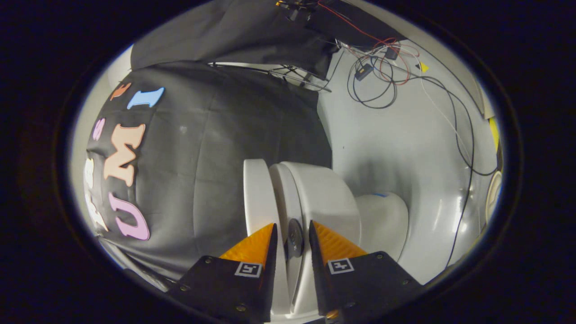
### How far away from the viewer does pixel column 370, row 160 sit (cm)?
It's about 51.2cm away.

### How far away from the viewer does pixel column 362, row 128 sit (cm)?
Maybe 55.8cm.

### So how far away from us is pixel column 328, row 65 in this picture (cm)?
I'd estimate 79.1cm.

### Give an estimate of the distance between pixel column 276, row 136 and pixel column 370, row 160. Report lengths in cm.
Around 44.2cm, point to point.

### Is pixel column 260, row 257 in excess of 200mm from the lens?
No

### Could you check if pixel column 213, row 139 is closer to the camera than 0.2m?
No

